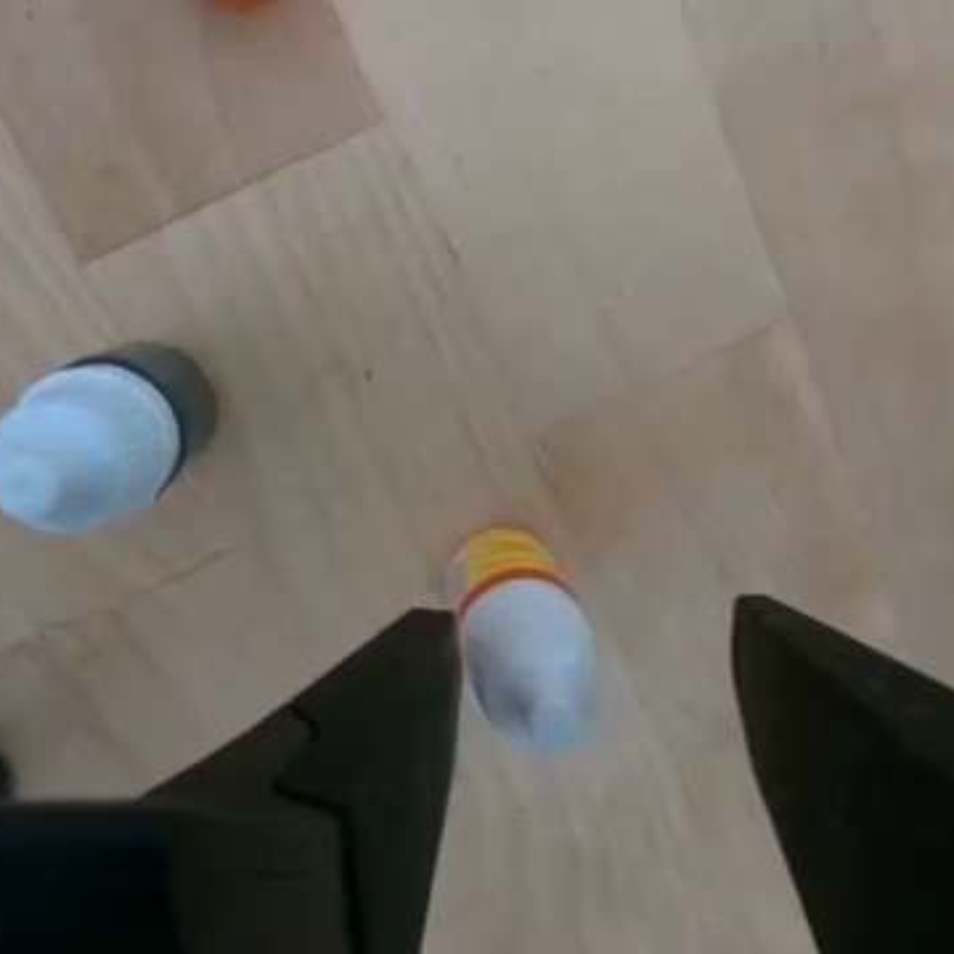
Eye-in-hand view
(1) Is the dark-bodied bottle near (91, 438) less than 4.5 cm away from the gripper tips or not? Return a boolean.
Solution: False
